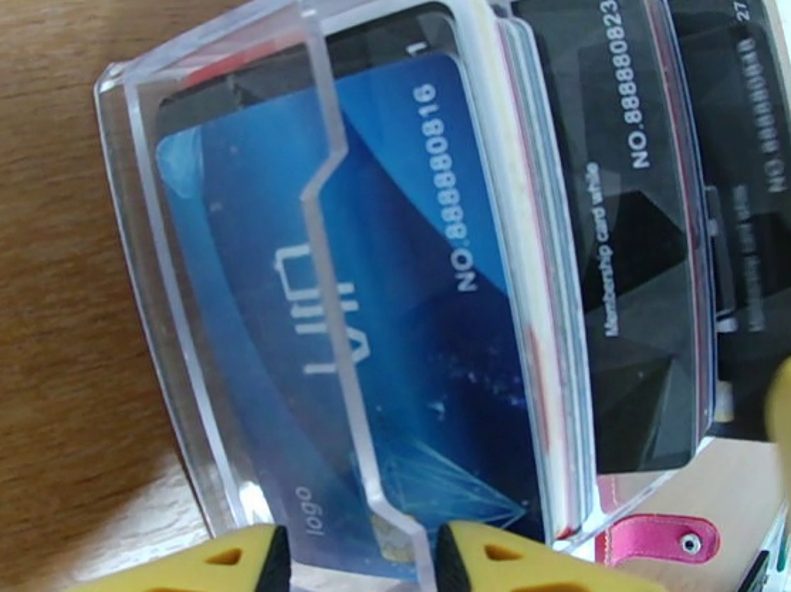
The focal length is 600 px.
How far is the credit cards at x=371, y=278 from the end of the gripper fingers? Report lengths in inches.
Roughly 2 inches.

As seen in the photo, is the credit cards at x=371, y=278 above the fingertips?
Yes.

